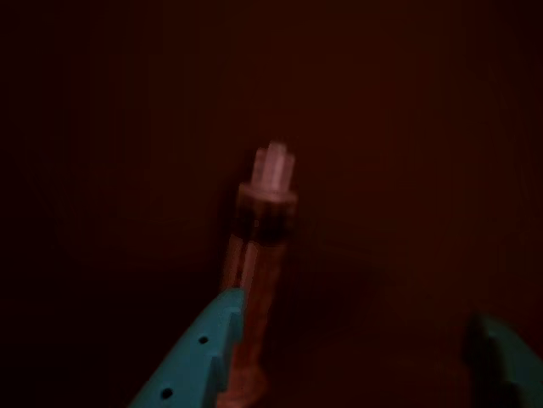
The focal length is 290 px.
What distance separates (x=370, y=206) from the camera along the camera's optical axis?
5.36 inches

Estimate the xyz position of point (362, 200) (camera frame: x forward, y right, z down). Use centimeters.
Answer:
(13.6, 5.3, -1.1)

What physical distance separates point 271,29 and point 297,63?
0.052ft

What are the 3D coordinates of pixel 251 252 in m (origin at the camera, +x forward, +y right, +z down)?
(0.135, 0.002, 0.014)

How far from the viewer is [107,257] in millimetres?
150

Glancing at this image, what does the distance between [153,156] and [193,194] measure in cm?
2.5

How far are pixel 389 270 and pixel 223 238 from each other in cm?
8.4

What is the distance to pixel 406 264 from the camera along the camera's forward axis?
0.14 meters

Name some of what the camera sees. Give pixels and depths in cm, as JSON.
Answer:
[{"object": "syringe", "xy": [258, 271], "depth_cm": 13.7}]

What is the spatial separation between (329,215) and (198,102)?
78mm

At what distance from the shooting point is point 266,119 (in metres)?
0.13

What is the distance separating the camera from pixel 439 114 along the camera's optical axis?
122 mm

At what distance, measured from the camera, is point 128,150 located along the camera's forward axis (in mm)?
134

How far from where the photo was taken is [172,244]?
14.9cm

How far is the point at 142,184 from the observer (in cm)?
13.9
